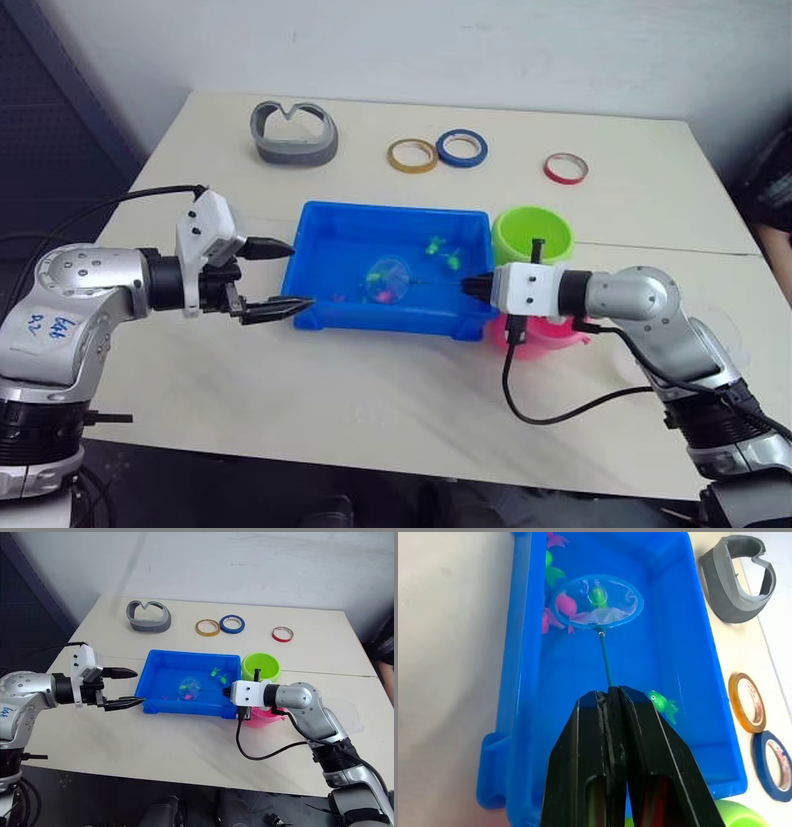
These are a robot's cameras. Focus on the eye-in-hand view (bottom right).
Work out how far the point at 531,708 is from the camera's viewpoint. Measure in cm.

11.4 centimeters

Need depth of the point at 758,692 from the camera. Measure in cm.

42.2 centimeters

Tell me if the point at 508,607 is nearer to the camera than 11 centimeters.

no

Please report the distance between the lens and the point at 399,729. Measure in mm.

136 millimeters

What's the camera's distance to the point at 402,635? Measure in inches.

5.9 inches

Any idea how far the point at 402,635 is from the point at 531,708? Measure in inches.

4.2 inches

